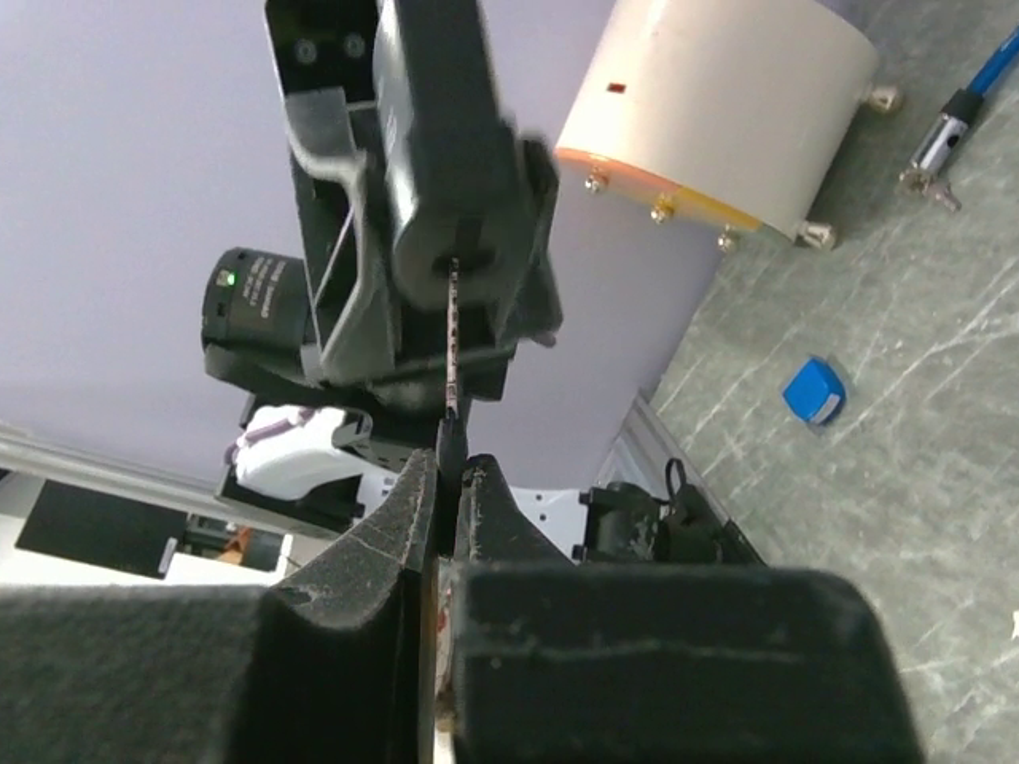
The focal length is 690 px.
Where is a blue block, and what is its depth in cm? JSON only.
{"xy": [815, 390], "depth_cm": 56.7}
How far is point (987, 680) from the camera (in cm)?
38.9
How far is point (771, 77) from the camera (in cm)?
54.4
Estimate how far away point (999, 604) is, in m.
0.396
